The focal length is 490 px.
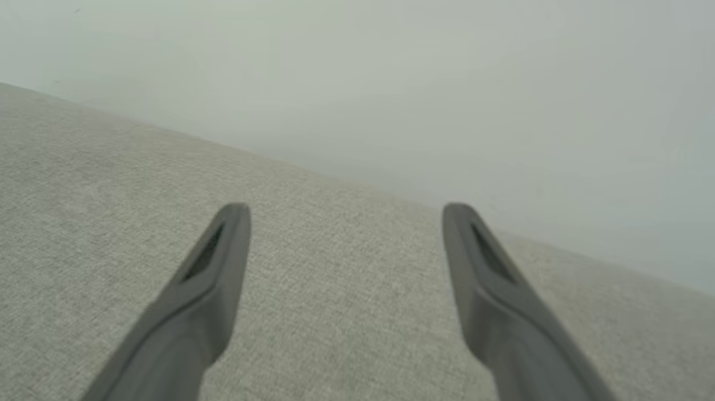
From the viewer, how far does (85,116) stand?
1.356ft

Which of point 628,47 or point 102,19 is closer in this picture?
point 628,47

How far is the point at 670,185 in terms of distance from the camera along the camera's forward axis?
0.432 meters

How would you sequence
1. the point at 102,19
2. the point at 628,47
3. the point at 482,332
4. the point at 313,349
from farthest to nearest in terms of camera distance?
the point at 102,19 > the point at 628,47 > the point at 313,349 > the point at 482,332

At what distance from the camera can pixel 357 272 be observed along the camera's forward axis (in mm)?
242

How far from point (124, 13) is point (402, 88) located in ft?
1.258

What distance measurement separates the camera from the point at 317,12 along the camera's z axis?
0.499 metres

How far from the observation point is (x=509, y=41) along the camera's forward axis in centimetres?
43.9

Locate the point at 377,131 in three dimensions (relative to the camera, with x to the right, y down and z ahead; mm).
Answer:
(21, -75, 524)

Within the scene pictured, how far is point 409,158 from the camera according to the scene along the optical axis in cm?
52.1

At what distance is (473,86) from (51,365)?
1.342 feet

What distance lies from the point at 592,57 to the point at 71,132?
43.3 centimetres

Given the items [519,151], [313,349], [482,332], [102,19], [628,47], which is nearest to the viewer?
[482,332]

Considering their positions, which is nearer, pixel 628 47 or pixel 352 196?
pixel 352 196

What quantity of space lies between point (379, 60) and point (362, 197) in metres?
0.213

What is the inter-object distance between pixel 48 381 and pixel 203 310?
0.119 meters

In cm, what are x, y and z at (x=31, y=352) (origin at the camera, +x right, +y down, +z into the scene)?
(-11.9, 5.5, 16.9)

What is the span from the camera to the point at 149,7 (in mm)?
581

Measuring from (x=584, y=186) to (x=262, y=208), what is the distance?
0.324m

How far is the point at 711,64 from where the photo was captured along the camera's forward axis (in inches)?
15.21

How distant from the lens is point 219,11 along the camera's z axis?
0.544m

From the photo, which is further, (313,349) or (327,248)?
(327,248)

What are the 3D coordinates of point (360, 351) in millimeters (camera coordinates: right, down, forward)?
(1, 60, 194)
